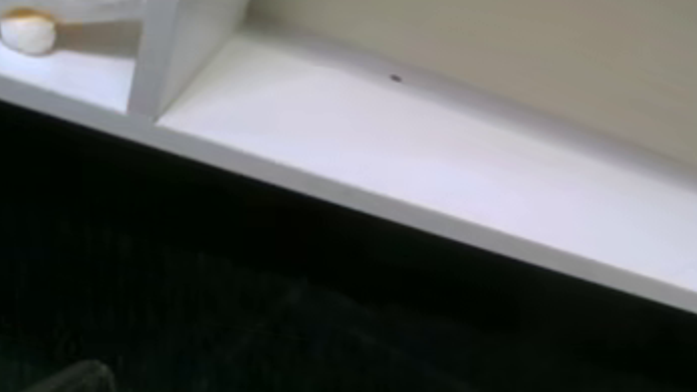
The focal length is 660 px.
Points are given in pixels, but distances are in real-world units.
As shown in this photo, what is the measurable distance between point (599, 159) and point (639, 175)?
0.102ft

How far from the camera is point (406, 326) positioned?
1.242ft

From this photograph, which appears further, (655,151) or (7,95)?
(655,151)

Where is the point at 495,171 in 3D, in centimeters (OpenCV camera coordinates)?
(8.7, -1.4, 38.1)

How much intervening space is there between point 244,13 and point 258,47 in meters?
0.039

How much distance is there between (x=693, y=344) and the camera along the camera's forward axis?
44.5cm

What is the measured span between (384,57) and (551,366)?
251mm

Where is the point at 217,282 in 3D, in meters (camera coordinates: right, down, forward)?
(-0.069, 0.046, 0.368)

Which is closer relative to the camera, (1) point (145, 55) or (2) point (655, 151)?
(1) point (145, 55)

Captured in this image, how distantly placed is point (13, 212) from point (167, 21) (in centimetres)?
15.2

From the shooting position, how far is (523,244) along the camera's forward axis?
32.5 centimetres

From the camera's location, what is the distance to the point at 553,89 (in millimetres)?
486

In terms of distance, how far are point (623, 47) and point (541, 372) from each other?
0.247 meters

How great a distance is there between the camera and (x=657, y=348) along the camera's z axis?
0.428m

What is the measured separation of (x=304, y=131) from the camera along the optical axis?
34.7 cm

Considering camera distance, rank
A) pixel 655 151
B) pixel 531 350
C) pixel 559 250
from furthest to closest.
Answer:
pixel 655 151 > pixel 531 350 > pixel 559 250

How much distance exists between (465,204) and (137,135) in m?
0.160

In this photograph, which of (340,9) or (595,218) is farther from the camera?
(340,9)

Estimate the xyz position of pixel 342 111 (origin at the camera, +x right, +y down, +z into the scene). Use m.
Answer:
(-0.002, -0.049, 0.387)

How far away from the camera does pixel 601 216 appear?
374 millimetres

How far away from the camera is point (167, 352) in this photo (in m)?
0.320

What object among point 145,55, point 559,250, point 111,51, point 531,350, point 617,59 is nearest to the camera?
point 145,55

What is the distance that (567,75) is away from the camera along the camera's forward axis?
48.0 centimetres
